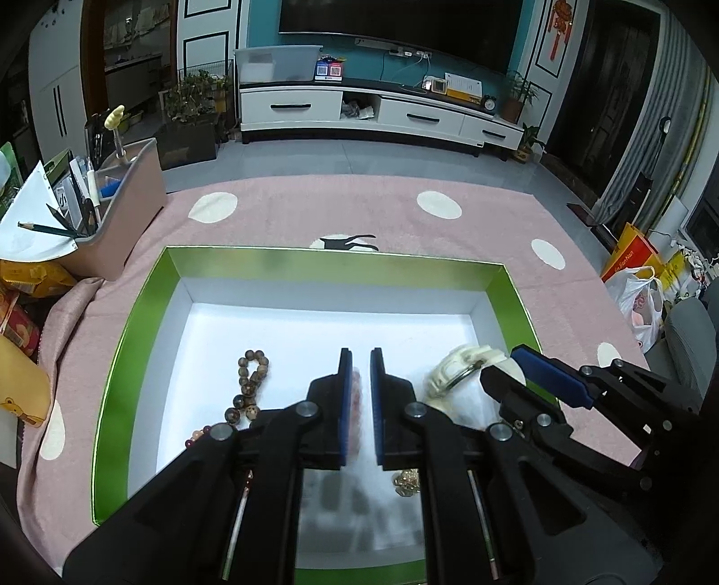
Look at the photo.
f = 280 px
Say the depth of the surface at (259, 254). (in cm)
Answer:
18.5 centimetres.
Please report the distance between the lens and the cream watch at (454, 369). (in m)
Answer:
0.135 metres.
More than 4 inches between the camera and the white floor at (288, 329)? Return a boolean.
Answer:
True
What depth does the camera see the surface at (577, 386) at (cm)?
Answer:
10.2 centimetres.
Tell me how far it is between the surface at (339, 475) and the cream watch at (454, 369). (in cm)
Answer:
10.8 centimetres.
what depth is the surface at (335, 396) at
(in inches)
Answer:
3.5 inches.
